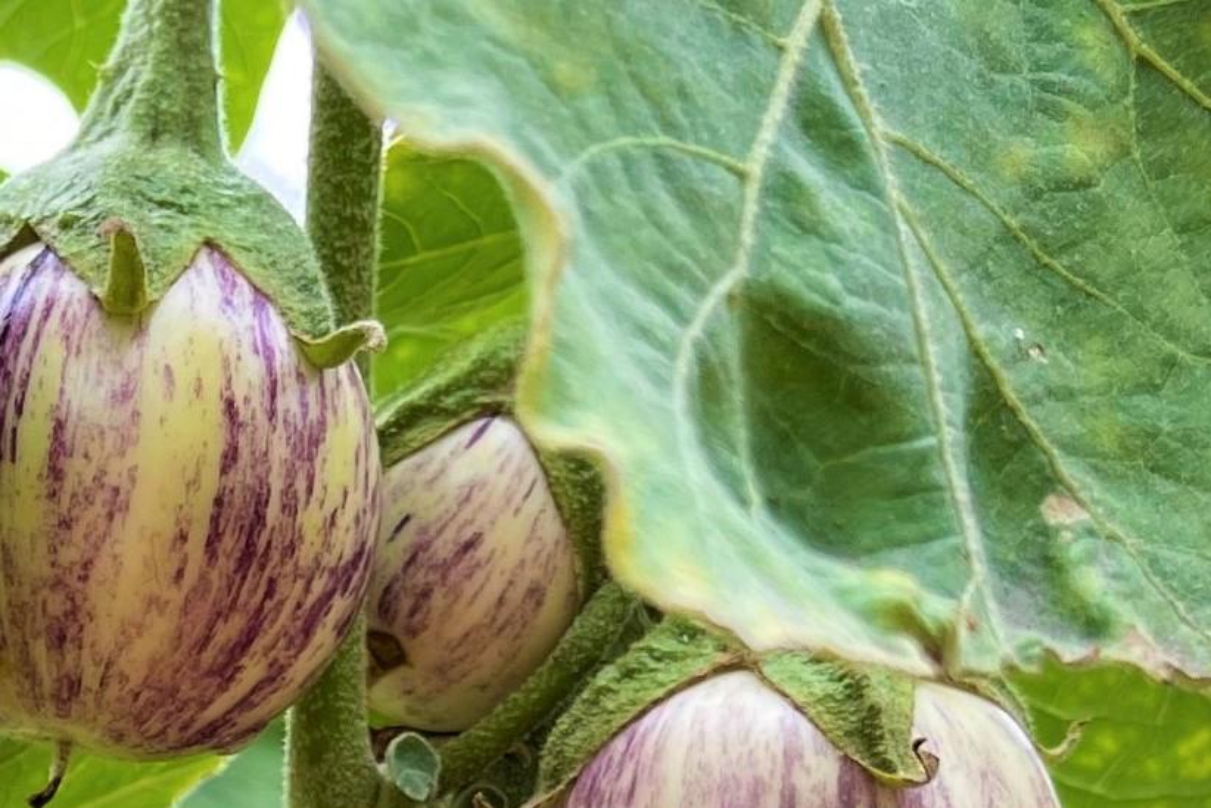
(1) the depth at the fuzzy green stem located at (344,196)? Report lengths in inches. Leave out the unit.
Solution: 27.9
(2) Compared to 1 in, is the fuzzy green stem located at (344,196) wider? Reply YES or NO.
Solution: NO
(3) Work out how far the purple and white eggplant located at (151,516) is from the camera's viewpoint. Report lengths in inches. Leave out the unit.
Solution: 24.9
